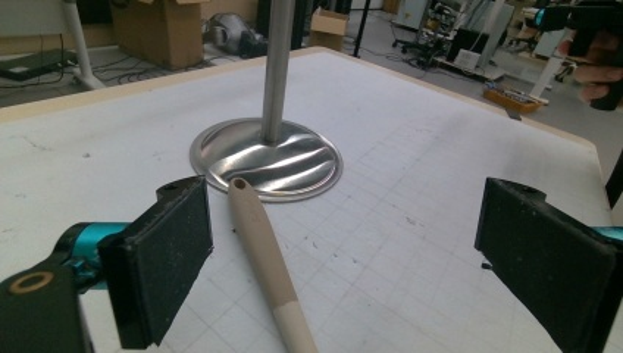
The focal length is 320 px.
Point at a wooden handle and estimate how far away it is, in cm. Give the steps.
Position in the image: (251, 224)
Endpoints: (256, 272), (284, 261)
Size in the image = sqrt((284 - 256)**2 + (272 - 261)**2) = 30 px
True size ~ 1.9 cm
Distance from the camera = focal length * true size / size in the image = 320 * 1.9 / 30 = 20.3 cm
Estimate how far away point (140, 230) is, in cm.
6.2
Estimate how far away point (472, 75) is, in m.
3.320
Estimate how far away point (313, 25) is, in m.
2.602
